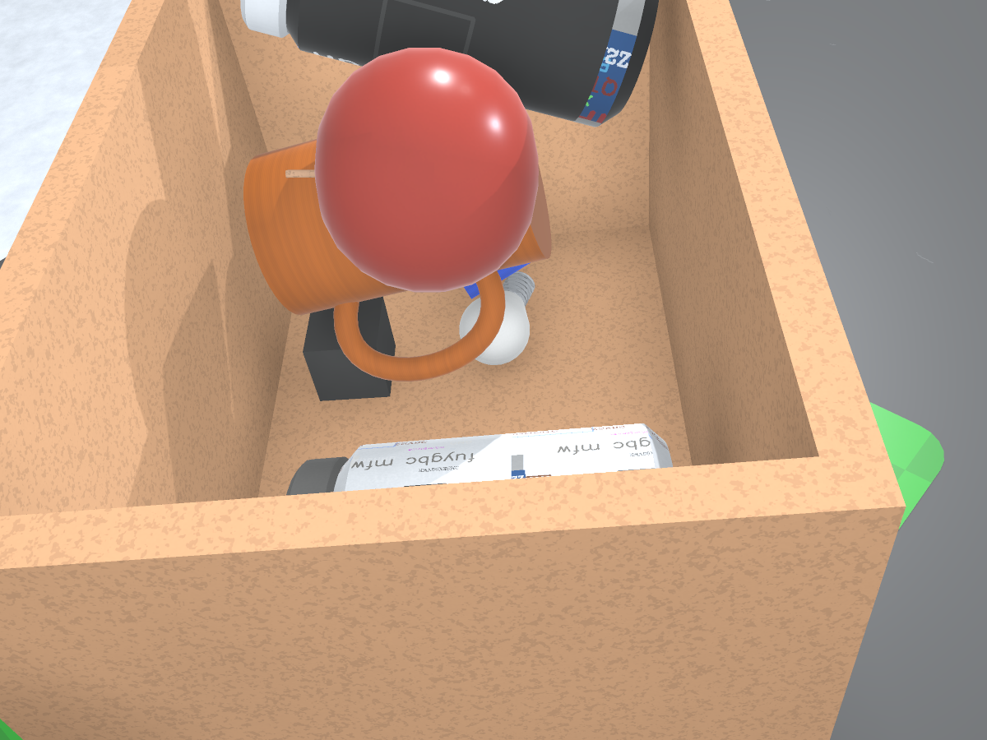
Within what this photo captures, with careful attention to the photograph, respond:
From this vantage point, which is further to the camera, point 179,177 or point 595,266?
point 595,266

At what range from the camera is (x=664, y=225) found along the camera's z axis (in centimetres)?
42.6

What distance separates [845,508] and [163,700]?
0.159 meters

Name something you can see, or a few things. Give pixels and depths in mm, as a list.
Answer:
- cube (332, 360): 424 mm

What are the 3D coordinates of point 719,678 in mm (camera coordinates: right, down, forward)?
(51, 70, 230)

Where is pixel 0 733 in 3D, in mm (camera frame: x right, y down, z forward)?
(-173, 128, 355)

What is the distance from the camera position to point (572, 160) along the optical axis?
0.471 meters

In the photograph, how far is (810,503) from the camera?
18.4cm

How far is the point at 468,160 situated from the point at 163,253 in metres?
0.111

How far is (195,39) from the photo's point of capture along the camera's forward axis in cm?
38.0

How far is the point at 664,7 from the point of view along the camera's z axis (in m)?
0.369

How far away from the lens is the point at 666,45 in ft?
1.217

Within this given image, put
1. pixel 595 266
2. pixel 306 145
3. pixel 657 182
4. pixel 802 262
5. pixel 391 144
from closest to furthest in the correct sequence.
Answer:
1. pixel 802 262
2. pixel 391 144
3. pixel 306 145
4. pixel 657 182
5. pixel 595 266

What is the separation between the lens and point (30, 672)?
0.225m

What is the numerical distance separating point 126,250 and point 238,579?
0.145 meters

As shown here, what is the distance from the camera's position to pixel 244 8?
1.088ft

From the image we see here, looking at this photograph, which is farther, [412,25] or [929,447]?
[929,447]

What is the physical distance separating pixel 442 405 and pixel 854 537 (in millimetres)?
261
